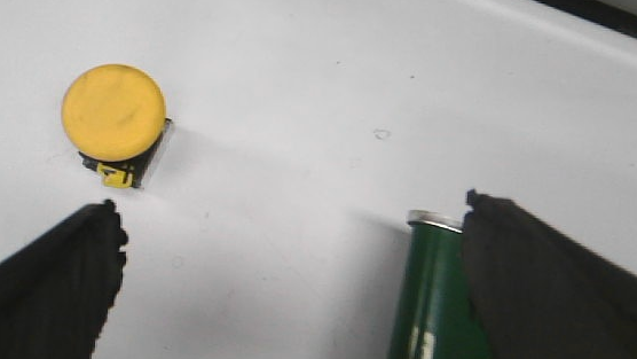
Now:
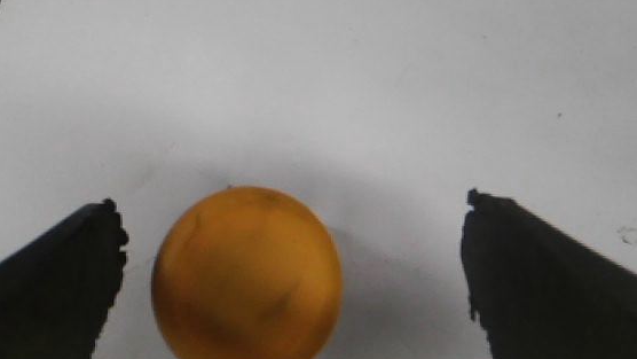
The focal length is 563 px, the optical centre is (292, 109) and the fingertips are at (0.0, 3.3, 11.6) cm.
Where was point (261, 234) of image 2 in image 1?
[120, 83]
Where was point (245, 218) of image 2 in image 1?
[112, 76]
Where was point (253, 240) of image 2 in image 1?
[116, 86]
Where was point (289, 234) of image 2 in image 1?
[135, 84]
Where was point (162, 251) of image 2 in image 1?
[65, 97]
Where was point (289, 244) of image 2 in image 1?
[135, 88]
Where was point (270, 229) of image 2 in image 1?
[125, 81]
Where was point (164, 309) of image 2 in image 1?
[67, 121]
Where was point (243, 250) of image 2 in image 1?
[110, 91]
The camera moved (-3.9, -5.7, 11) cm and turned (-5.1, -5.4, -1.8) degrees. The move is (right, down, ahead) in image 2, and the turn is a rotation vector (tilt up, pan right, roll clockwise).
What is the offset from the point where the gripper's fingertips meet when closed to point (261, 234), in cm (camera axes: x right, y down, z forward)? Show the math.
In image 1: (120, 83)
Lens distortion: small
Without the rotation = (120, 83) rotated by (5.1, 5.4, 1.8) degrees = (177, 29)
Disparity in y = 29 − 234 = -205 px
Pixels from centre = 29 − 109 = -80 px
Depth = (focal length × move down − pixels from centre × move ahead) ÷ disparity = (563 × (-5.7) − (-80) × 11) ÷ (-205) = (-3209.1 − (-880)) ÷ (-205) = -2329.1 ÷ (-205) = 11.4 cm
Right of the camera = (x − centre x) × depth ÷ focal length = (261 − 292) × 11.4 ÷ 563 = -0.6 cm
Down from the camera = (y − centre y) × depth ÷ focal length = (234 − 109) × 11.4 ÷ 563 = 2.5 cm
From the fingertips = (right, down, depth) − fingertips = (-0.6, 2.5, 11.4) − (0.0, 3.3, 11.6) = (-0.6, -0.8, -0.2) cm
Would the fingertips close on that exact spot? yes
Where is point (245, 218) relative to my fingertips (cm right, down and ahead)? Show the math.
In image 1: (112, 76)
Lens distortion: small
Without the rotation = (112, 76) rotated by (5.1, 5.4, 1.8) degrees = (169, 22)
Disparity in y = 22 − 218 = -196 px
Pixels from centre = 22 − 109 = -87 px
Depth = (focal length × move down − pixels from centre × move ahead) ÷ disparity = (563 × (-5.7) − (-87) × 11) ÷ (-196) = (-3209.1 − (-957)) ÷ (-196) = -2252.1 ÷ (-196) = 11.5 cm
Right of the camera = (x − centre x) × depth ÷ focal length = (245 − 292) × 11.5 ÷ 563 = -1.0 cm
Down from the camera = (y − centre y) × depth ÷ focal length = (218 − 109) × 11.5 ÷ 563 = 2.2 cm
From the fingertips = (right, down, depth) − fingertips = (-1.0, 2.2, 11.5) − (0.0, 3.3, 11.6) = (-1.0, -1.1, -0.1) cm
Would the fingertips close on that exact spot? maybe
